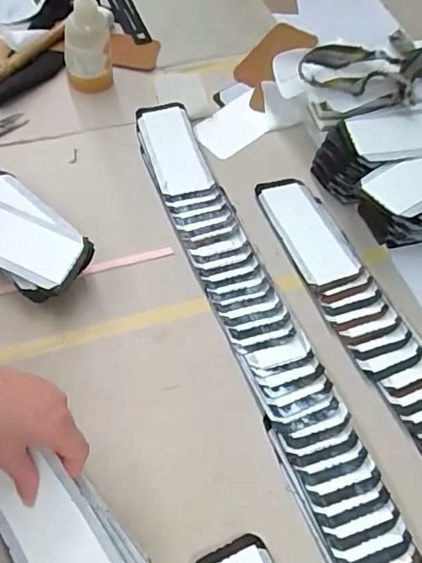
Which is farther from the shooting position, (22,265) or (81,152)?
(81,152)

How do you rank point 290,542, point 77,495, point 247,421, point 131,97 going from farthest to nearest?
point 131,97 → point 247,421 → point 290,542 → point 77,495

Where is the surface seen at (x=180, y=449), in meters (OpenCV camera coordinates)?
(-0.031, 0.161, 0.473)

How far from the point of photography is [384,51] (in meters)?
0.62

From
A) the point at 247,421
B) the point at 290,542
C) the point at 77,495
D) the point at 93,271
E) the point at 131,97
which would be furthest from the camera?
the point at 131,97

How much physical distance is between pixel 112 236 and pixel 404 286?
348 millimetres

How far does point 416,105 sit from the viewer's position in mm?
632

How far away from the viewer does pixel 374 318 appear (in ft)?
1.85

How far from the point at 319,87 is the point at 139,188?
0.26 meters

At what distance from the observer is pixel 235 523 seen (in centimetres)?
44.8

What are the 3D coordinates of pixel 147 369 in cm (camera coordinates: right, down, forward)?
(-6.6, 8.9, 49.7)

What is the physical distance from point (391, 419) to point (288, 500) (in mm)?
135

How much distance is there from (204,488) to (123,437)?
0.09m

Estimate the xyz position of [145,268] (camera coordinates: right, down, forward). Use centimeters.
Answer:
(-7.7, -1.5, 56.6)

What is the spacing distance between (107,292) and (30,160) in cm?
21.5

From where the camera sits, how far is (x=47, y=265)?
486 mm

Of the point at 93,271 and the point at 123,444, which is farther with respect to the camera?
the point at 93,271

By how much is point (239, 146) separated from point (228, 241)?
174 millimetres

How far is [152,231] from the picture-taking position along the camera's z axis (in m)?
0.59

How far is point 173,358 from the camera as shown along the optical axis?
1.676 ft

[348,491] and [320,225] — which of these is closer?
[348,491]

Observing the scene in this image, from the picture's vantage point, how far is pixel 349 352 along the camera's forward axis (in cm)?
54.7

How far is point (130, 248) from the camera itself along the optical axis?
57.3 centimetres
